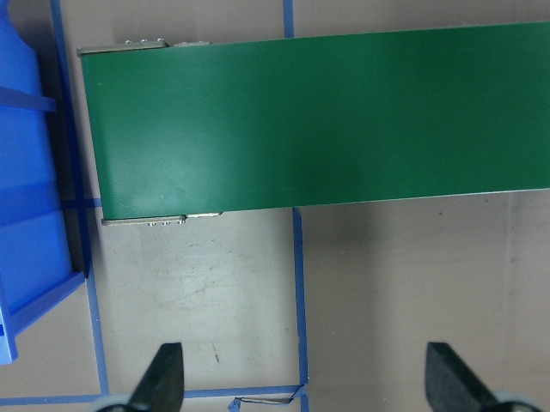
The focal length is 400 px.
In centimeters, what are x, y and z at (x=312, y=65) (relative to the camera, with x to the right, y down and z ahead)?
(3.1, -12.7, 35.7)

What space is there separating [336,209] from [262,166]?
118 millimetres

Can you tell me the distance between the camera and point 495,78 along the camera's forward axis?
0.359 m

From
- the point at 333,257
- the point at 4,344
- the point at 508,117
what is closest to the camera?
the point at 4,344

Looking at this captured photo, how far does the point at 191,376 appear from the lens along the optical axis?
48.0 centimetres

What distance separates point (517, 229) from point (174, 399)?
445 mm

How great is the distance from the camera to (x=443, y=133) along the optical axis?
36.7 centimetres

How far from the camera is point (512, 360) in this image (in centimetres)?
47.8

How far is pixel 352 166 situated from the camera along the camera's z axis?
370 millimetres

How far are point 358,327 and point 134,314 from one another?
0.865ft

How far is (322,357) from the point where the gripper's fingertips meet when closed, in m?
0.341

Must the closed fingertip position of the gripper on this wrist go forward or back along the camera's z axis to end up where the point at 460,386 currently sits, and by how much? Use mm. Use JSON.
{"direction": "back", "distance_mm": 42}

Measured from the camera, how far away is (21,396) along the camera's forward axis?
1.580ft

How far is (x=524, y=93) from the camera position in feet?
1.186

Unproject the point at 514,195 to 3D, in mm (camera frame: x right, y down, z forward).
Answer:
(265, -14, 445)

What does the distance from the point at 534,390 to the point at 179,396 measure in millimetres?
516

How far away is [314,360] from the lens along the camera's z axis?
18.76 inches

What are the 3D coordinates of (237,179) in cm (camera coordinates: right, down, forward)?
(-3.7, -2.6, 37.2)

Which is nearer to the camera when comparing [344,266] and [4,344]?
[4,344]

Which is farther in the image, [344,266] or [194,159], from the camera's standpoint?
[344,266]

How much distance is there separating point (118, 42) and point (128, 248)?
8.78 inches

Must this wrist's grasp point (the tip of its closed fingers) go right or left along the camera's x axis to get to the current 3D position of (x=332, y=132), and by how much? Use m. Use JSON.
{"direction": "right", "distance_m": 0.038}

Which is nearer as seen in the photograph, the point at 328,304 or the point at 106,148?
the point at 106,148

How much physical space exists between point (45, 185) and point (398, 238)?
0.384m

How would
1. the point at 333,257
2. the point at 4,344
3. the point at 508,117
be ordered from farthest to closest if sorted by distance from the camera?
the point at 333,257 > the point at 508,117 > the point at 4,344

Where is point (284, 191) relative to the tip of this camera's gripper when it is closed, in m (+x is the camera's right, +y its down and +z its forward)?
(-0.006, -0.072, 0.213)

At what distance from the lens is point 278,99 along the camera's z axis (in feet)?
1.185
